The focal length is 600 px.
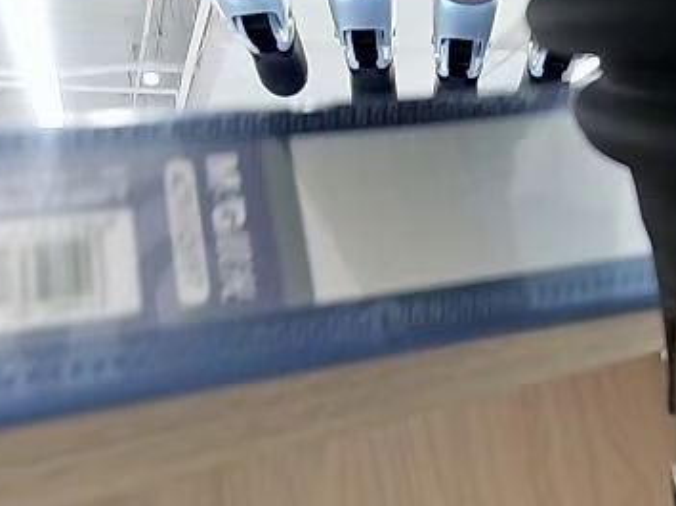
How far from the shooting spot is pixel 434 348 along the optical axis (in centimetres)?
11.9

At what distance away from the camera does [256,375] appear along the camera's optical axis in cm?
10.8

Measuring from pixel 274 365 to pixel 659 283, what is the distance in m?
0.065

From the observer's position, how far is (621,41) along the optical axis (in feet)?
0.176

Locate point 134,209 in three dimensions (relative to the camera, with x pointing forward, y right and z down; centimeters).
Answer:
(10.9, -3.5, -0.8)

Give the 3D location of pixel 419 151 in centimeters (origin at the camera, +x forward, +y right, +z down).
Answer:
(12.0, 1.6, -2.0)

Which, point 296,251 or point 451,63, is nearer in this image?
point 296,251

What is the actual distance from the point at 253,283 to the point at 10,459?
4.8 cm

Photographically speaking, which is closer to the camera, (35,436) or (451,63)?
(35,436)

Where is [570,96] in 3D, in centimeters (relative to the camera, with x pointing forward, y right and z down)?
(12.5, 5.0, -3.4)

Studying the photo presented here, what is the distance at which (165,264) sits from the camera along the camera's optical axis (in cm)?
10.8

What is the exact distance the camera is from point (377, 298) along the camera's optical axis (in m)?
0.112

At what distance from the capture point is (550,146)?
122 millimetres

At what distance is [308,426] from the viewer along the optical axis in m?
0.120

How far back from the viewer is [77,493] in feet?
0.366

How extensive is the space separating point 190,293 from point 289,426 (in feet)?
0.111

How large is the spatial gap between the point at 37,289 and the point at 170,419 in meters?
0.031

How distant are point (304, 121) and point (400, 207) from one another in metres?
0.025

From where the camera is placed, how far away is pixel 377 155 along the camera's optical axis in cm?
11.8

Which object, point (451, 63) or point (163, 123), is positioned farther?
point (451, 63)
